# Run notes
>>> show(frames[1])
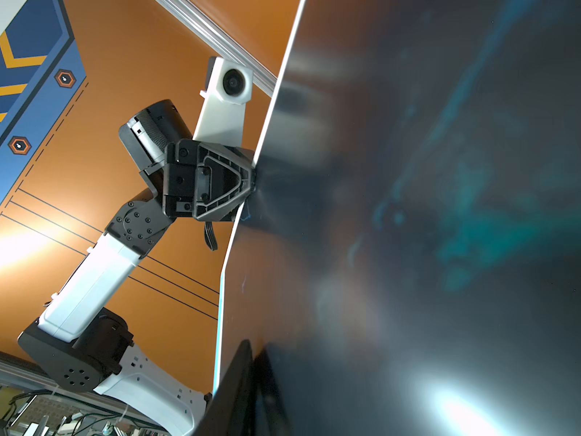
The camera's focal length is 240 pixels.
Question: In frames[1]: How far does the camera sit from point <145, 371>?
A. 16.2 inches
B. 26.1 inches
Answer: A.

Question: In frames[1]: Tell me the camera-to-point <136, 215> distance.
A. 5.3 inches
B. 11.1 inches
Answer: B.

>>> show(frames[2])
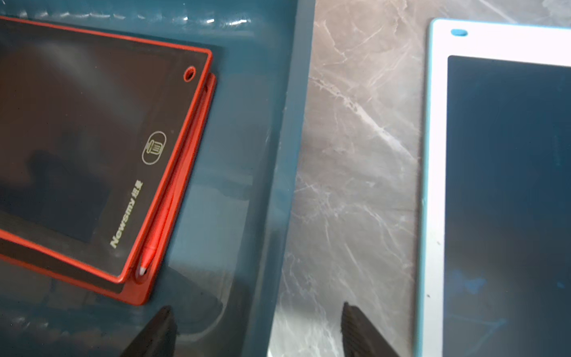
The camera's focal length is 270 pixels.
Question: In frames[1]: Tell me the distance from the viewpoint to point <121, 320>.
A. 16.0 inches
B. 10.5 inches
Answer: A.

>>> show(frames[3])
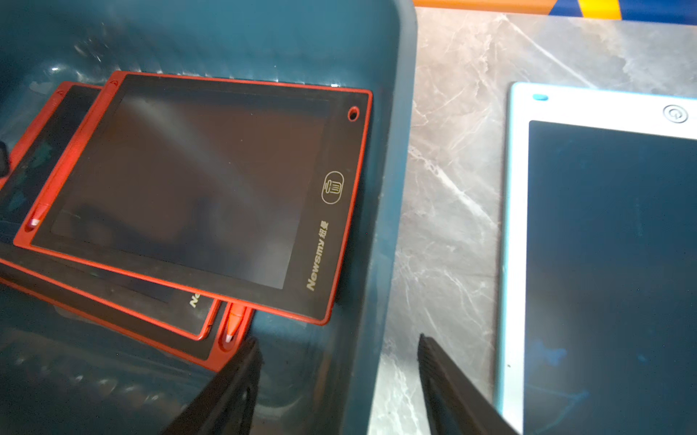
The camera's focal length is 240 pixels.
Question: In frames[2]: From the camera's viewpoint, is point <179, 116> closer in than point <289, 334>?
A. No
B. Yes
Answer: A.

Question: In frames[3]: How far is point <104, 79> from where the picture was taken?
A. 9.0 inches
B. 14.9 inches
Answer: A.

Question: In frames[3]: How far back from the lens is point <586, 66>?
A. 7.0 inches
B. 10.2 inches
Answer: A.

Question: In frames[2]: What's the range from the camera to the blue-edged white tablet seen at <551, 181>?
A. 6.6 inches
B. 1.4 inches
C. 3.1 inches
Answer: A.

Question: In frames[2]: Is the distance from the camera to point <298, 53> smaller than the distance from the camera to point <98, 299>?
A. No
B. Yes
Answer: B.

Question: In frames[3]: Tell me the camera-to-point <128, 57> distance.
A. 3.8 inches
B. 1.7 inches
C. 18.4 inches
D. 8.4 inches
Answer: D.

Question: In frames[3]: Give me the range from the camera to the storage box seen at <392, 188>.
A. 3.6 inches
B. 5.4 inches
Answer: A.

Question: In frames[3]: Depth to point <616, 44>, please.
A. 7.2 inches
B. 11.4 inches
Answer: A.

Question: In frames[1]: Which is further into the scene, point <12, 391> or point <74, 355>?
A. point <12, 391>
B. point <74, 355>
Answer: A.

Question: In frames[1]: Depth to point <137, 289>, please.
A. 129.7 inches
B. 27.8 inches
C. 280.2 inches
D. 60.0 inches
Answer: B.

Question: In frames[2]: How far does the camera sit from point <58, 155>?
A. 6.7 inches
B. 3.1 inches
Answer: A.

